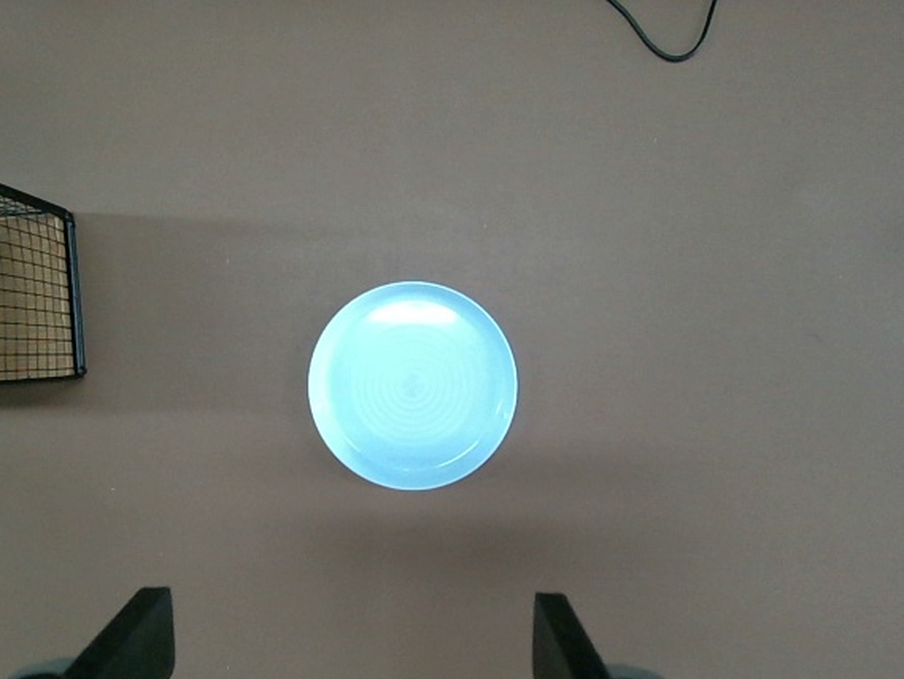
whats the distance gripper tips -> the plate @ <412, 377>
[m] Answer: 0.399
